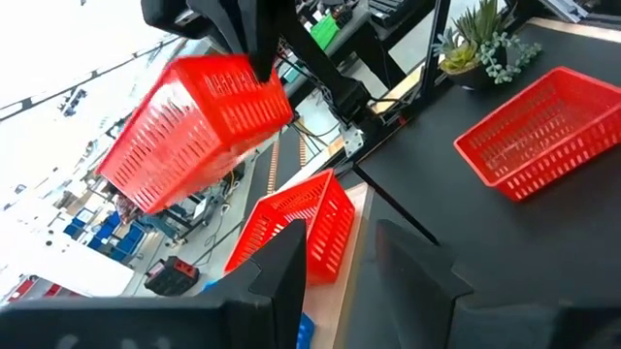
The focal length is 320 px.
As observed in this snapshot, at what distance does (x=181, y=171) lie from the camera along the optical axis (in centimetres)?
21.3

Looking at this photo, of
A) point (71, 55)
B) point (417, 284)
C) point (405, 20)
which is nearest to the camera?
point (417, 284)

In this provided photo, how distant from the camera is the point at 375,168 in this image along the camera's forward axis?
25.56 inches

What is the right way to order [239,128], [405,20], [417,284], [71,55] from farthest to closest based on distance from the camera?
1. [71,55]
2. [405,20]
3. [239,128]
4. [417,284]

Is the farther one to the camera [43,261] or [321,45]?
[43,261]

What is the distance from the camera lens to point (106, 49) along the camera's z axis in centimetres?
343.8

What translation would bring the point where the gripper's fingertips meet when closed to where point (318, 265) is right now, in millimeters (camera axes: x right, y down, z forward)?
(-5, 61, 179)

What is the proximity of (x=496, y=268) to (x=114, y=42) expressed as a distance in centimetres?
425.0

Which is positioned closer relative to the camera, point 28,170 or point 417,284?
point 417,284

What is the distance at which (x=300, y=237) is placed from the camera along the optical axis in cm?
8.8

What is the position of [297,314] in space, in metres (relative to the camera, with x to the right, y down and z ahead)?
(-0.004, 0.037, 0.084)

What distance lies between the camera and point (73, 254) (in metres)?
3.747

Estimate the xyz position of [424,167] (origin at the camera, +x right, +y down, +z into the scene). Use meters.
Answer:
(0.191, -0.018, 0.540)

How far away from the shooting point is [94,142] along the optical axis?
11.808 ft

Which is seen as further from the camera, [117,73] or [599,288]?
[117,73]

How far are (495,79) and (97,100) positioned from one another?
13.599 ft

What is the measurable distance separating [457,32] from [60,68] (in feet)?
13.507

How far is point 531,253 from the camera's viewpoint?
0.326 meters

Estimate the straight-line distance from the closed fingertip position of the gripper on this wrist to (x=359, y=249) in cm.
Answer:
22.1

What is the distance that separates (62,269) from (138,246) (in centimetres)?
83.0

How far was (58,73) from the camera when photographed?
330.2 centimetres

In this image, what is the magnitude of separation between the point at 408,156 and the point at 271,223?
1.007ft

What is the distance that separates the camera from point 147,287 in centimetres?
322.4

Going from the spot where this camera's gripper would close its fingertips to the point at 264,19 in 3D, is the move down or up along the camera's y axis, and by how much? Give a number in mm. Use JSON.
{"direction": "up", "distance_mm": 138}

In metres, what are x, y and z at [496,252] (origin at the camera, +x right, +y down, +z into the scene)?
(0.208, 0.085, 0.355)

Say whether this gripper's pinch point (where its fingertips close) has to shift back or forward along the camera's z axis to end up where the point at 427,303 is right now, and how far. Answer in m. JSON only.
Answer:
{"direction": "back", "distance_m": 0.042}

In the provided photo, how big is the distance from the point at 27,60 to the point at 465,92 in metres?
4.199
